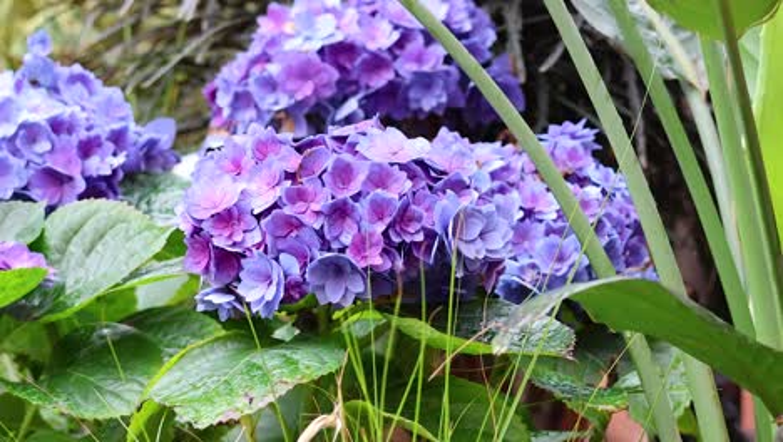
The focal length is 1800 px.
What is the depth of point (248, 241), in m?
1.028
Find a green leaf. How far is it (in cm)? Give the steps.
Position in the image: (240, 377)
Opposite edges: (151, 397), (343, 352)
Span in pixels = √((343 - 151)² + (397 - 352)²) = 197 px
Physical span ≈ 11.0 cm
Distance from the camera = focal length · physical span / span in pixels = 1800 · 11.0 / 197 = 100.5 cm
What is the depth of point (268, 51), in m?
1.358
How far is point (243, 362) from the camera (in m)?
1.019
